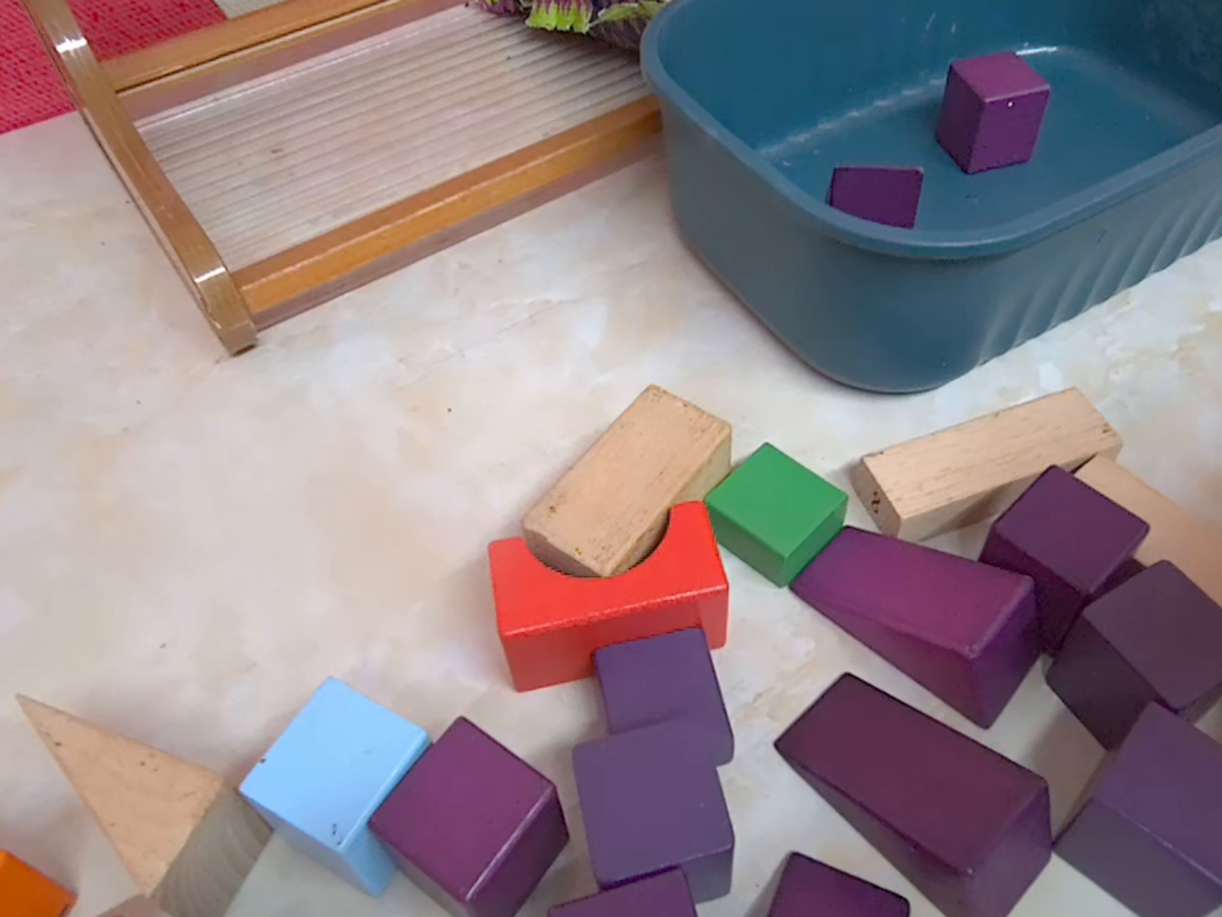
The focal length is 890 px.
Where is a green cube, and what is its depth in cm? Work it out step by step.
Pixel: (782, 510)
Endpoints: (727, 475), (821, 548)
Apparent size = √((821 − 727)² + (548 − 475)²) = 119 px
Physical size ≈ 3.4 cm
Distance from the camera = focal length × physical size ÷ apparent size = 890 × 3.4 ÷ 119 = 25.4 cm
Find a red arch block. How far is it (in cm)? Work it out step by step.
Pixel: (560, 615)
Endpoints: (496, 619), (723, 573)
Apparent size = √((723 − 496)² + (619 − 573)²) = 232 px
Physical size ≈ 5.7 cm
Distance from the camera = focal length × physical size ÷ apparent size = 890 × 5.7 ÷ 232 = 21.9 cm
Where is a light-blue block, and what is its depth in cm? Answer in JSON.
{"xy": [348, 747], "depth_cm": 19.7}
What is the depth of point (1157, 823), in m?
0.18
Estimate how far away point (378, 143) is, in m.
0.39
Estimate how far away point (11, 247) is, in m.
0.35
